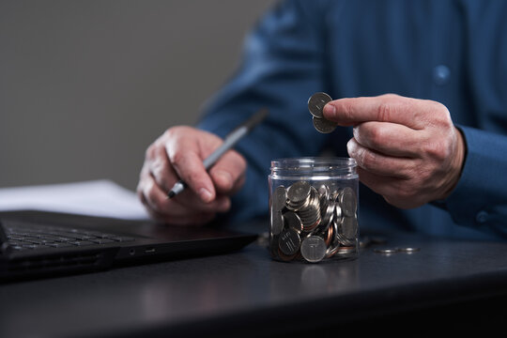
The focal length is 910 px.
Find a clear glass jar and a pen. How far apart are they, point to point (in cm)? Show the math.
Clear glass jar: at (314, 209), depth ≈ 70.2 cm
Pen: at (224, 146), depth ≈ 92.5 cm
Difference across the image ≈ 9.3 cm
Depth difference = 92.5 - 70.2 = 22.3 cm
Distance = √(difference across the image² + depth difference²) = √(9.3² + 22.3²) = 24.2 cm
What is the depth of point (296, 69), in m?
1.28
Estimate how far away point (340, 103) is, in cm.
70.9
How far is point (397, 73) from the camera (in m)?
1.16
